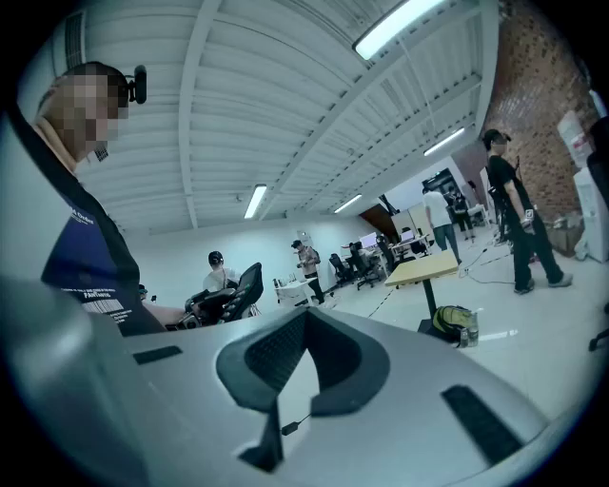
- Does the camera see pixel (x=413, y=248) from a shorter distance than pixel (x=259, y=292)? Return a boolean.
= False
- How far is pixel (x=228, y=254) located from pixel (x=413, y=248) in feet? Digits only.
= 16.2
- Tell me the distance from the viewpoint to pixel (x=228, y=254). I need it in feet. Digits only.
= 11.2
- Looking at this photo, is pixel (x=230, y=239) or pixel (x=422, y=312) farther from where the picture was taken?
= pixel (x=230, y=239)
